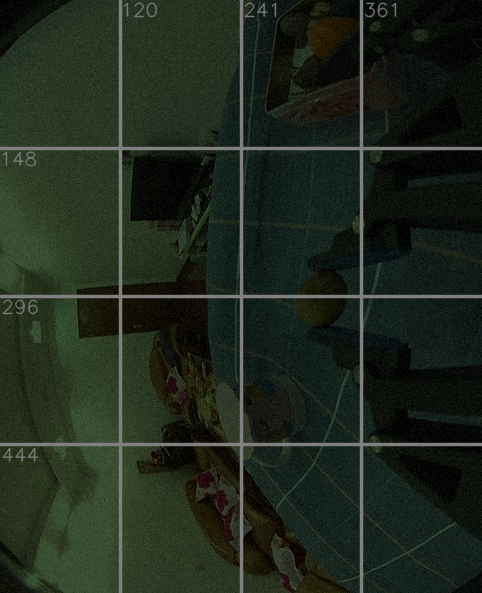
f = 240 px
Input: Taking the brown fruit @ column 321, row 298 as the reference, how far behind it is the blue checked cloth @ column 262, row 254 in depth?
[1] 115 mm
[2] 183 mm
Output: [2]
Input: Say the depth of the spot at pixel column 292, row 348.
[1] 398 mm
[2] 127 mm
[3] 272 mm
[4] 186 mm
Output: [3]
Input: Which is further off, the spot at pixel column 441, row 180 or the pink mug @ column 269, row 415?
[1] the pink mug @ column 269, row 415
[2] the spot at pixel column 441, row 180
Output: [1]
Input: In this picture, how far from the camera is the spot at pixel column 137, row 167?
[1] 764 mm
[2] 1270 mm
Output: [2]
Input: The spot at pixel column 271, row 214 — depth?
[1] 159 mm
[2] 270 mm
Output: [2]
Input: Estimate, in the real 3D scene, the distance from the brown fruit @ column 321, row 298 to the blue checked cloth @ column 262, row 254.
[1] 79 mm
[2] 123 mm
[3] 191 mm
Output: [3]
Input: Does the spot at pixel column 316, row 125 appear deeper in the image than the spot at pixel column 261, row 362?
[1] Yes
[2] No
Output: [2]
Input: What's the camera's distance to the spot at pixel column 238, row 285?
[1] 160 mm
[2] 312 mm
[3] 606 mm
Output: [2]
